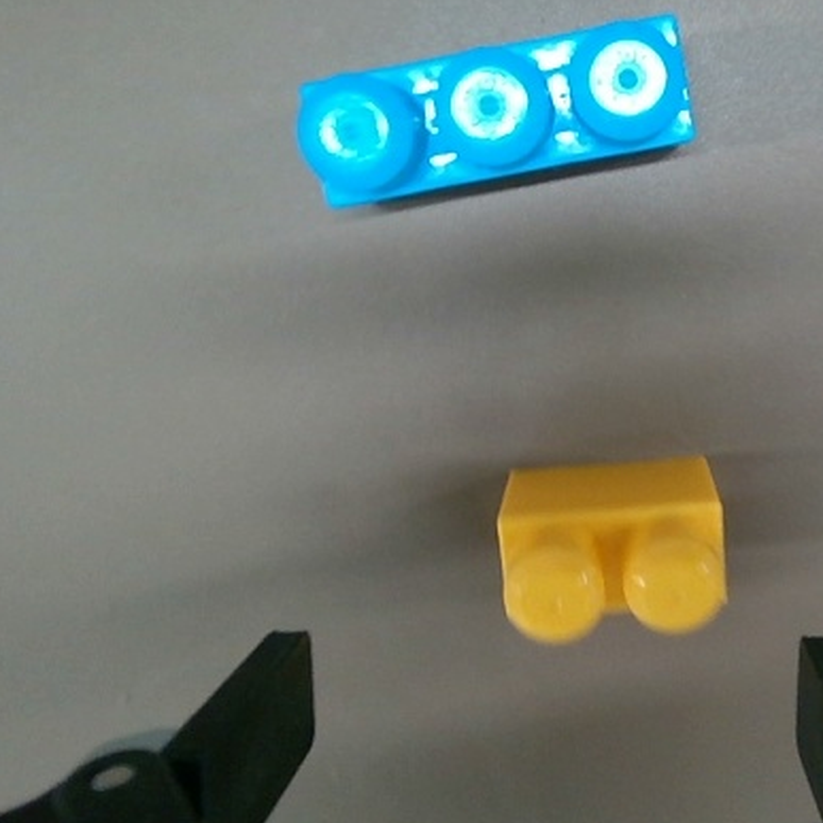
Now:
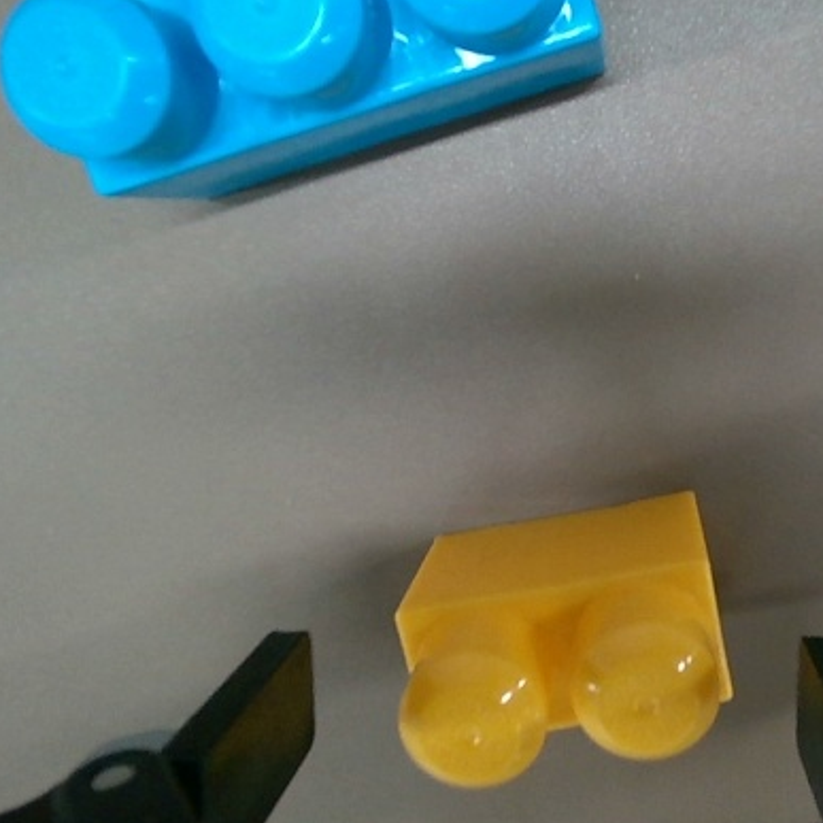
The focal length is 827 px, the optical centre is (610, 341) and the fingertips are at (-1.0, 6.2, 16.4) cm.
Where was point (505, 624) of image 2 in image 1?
[575, 533]
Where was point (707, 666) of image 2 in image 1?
[718, 576]
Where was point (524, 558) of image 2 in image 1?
[584, 491]
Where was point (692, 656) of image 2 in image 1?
[709, 567]
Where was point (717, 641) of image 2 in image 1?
[723, 561]
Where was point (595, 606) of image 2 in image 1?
[639, 528]
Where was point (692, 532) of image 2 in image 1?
[706, 485]
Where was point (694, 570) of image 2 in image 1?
[709, 511]
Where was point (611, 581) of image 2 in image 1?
[650, 512]
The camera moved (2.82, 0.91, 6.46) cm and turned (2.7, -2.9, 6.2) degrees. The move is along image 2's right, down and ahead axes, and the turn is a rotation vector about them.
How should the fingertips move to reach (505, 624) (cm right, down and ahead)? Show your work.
Match in image 1: (575, 533)
Lens distortion: small
Corrected for the turn = (575, 533) rotated by (-2.7, 2.9, -6.2) degrees = (640, 575)
Parallax in x = 640 - 505 = 135 px
Pixels from centre = 640 - 610 = 30 px
Depth = (focal length · move right - pixels from centre · move ahead) / parallax = (827 · 2.82 - 30 · 6.46) / 135 = (2332.14 - 193.8) / 135 = 2138.34 / 135 = 15.8 cm
Right of the camera = (x - centre x) · depth / focal length = (505 - 610) · 15.8 / 827 = -2.0 cm
Down from the camera = (y - centre y) · depth / focal length = (624 - 341) · 15.8 / 827 = 5.4 cm
From the fingertips = (right, down, depth) - fingertips = (-2.0, 5.4, 15.8) - (-1.0, 6.2, 16.4) = (-1.0, -0.8, -0.6) cm
Is that point where the fingertips would close? yes
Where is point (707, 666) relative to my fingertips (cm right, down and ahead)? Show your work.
Match in image 1: (718, 576)
Lens distortion: small
Corrected for the turn = (718, 576) rotated by (-2.7, 2.9, -6.2) degrees = (790, 605)
Parallax in x = 790 - 707 = 83 px
Pixels from centre = 790 - 610 = 180 px
Depth = (focal length · move right - pixels from centre · move ahead) / parallax = (827 · 2.82 - 180 · 6.46) / 83 = (2332.14 - 1162.8) / 83 = 1169.34 / 83 = 14.1 cm
Right of the camera = (x - centre x) · depth / focal length = (707 - 610) · 14.1 / 827 = 1.7 cm
Down from the camera = (y - centre y) · depth / focal length = (666 - 341) · 14.1 / 827 = 5.5 cm
From the fingertips = (right, down, depth) - fingertips = (1.7, 5.5, 14.1) - (-1.0, 6.2, 16.4) = (2.7, -0.7, -2.3) cm
Is that point where the fingertips would close? maybe
